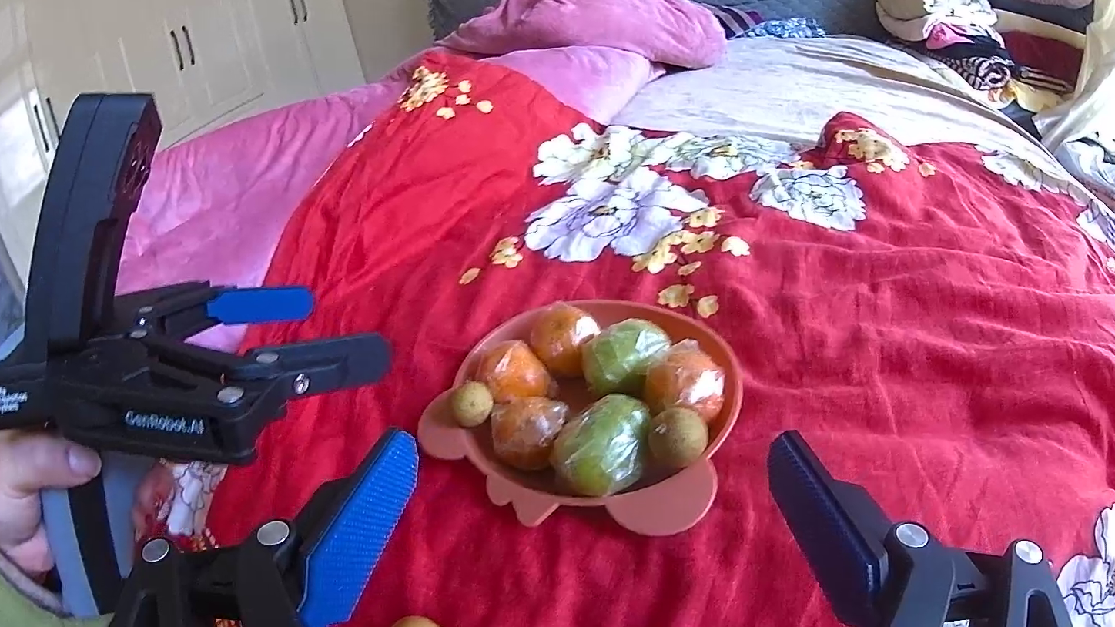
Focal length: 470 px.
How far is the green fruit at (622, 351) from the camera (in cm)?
24.9
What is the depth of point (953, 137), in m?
0.50
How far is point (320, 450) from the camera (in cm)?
24.8
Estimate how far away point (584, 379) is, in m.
0.26
